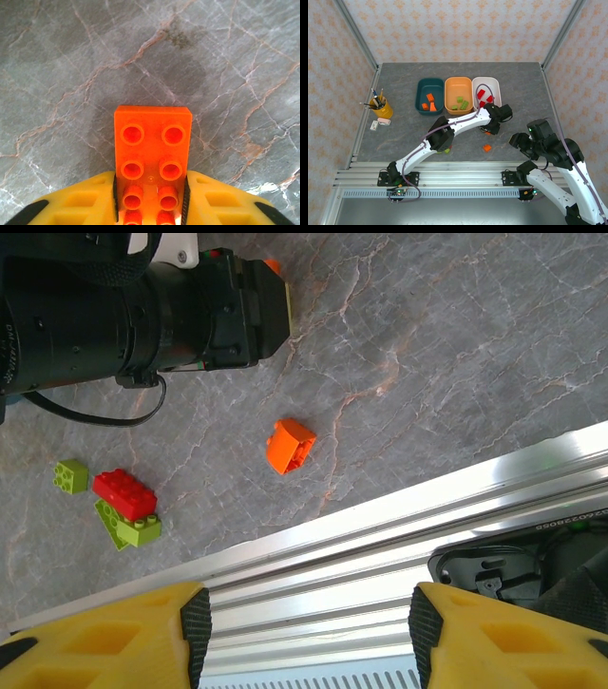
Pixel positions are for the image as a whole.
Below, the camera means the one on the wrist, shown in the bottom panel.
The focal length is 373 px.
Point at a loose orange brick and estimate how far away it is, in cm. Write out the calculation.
Location: (292, 445)
Edges: (275, 469), (299, 423)
Span in the image = √((299 - 275)² + (469 - 423)²) = 52 px
Physical span ≈ 4.2 cm
Distance from the camera = focal length · physical span / span in the image = 373 · 4.2 / 52 = 30.1 cm
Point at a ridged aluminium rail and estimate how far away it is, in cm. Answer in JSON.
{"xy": [380, 536], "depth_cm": 29.9}
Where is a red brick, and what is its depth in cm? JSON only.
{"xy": [124, 492], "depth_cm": 38.6}
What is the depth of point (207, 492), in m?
0.369
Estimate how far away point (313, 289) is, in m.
0.282
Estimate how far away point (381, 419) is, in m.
0.278
